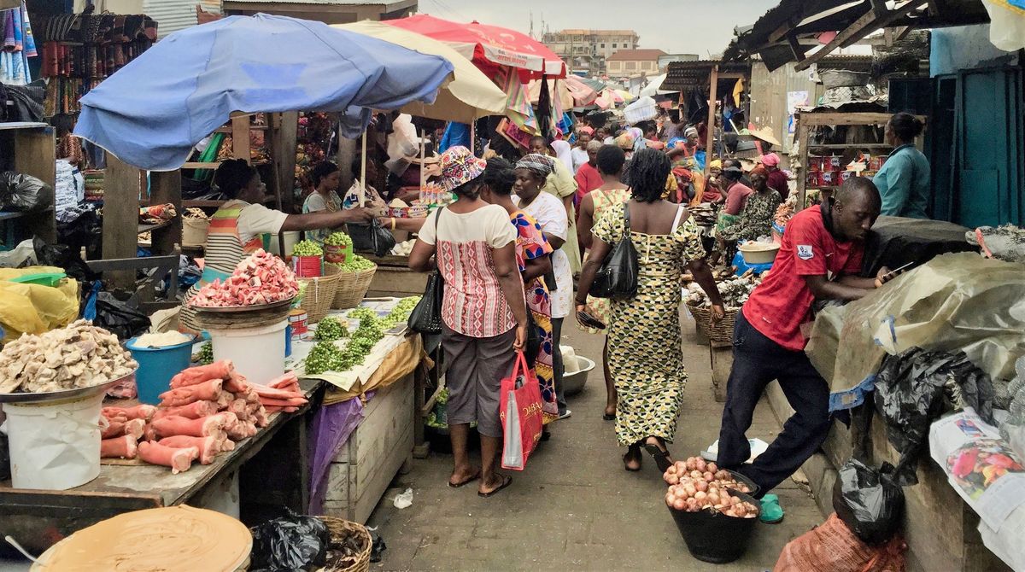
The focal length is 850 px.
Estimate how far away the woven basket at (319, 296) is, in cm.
553.5
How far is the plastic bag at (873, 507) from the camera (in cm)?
358.0
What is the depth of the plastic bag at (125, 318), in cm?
468.0
